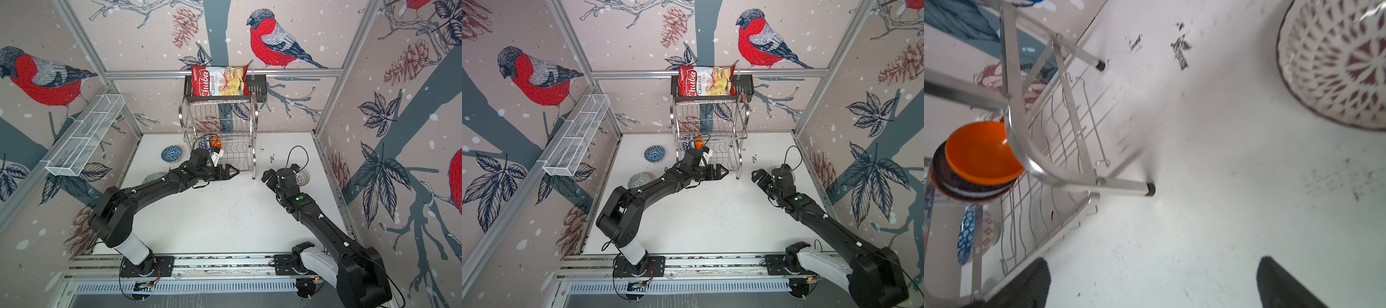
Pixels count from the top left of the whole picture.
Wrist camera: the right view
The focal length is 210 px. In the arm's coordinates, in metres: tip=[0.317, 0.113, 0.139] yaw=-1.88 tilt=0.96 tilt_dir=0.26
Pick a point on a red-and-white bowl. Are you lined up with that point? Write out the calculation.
Red-and-white bowl: pixel (1374, 57)
Where the gripper would land if it went straight down: (1238, 240)
Error right in the image ≈ 0.114 m
Error up in the image ≈ 0.120 m
Image right, in the arm's axes = (cos(yaw), sin(yaw)) = (cos(-1.88), sin(-1.88)) = (-0.304, -0.953)
Image up, in the arm's axes = (-sin(yaw), cos(yaw)) = (0.953, -0.304)
Move = error right * image right + error up * image up = 0.114 * (-0.304, -0.953) + 0.120 * (0.953, -0.304) = (0.080, -0.145) m
Target = tip + move = (0.317, 0.113) + (0.080, -0.145) = (0.397, -0.032) m
Distance to move = sqrt(0.080^2 + (-0.145)^2) = 0.166 m
Lined up (within 0.02 m)? 0.166 >= 0.02, so no
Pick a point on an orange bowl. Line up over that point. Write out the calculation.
Orange bowl: pixel (981, 151)
Where the gripper would land if it went straight down: (1238, 240)
Error right in the image ≈ -0.365 m
Error up in the image ≈ 0.118 m
Image right, in the arm's axes = (cos(yaw), sin(yaw)) = (cos(-1.88), sin(-1.88)) = (-0.304, -0.953)
Image up, in the arm's axes = (-sin(yaw), cos(yaw)) = (0.953, -0.304)
Move = error right * image right + error up * image up = -0.365 * (-0.304, -0.953) + 0.118 * (0.953, -0.304) = (0.223, 0.312) m
Target = tip + move = (0.317, 0.113) + (0.223, 0.312) = (0.540, 0.425) m
Distance to move = sqrt(0.223^2 + 0.312^2) = 0.384 m
Lined up before moving (within 0.02 m)? 0.384 >= 0.02, so no
